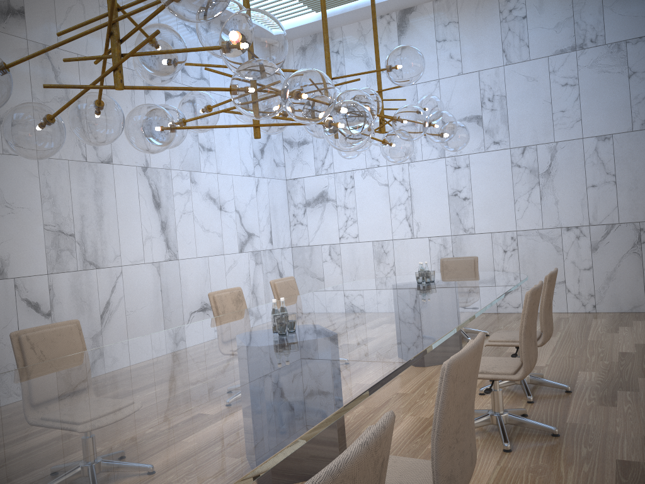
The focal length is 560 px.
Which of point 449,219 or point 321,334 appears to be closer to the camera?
point 321,334

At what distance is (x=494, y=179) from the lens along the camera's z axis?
8583 mm

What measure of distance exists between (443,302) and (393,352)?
1.69m

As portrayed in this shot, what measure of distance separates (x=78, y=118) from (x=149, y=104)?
41 cm

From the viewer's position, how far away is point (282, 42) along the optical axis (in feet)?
7.40

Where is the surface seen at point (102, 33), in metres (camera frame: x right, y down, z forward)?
(-2.68, -2.55, 6.82)

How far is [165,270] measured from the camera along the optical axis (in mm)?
7491

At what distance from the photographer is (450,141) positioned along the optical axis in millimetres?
5025

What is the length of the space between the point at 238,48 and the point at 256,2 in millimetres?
7155

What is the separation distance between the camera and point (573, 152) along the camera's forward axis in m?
8.04

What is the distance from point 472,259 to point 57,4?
19.0ft

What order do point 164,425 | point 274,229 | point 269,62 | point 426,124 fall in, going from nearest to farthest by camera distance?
point 164,425 < point 269,62 < point 426,124 < point 274,229

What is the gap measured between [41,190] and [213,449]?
5.23 meters

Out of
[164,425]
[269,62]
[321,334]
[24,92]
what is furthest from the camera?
[24,92]

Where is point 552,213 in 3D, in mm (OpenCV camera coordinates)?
(3384, -412, 8211)

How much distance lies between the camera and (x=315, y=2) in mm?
8834

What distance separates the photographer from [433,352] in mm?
5725

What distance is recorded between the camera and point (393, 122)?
4.34 meters

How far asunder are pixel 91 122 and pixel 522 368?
3016 mm

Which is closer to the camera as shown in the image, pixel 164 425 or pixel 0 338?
pixel 164 425

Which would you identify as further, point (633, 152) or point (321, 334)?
point (633, 152)

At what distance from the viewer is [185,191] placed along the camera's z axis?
793 centimetres

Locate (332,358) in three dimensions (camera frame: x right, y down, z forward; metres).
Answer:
(0.05, 0.56, 2.68)
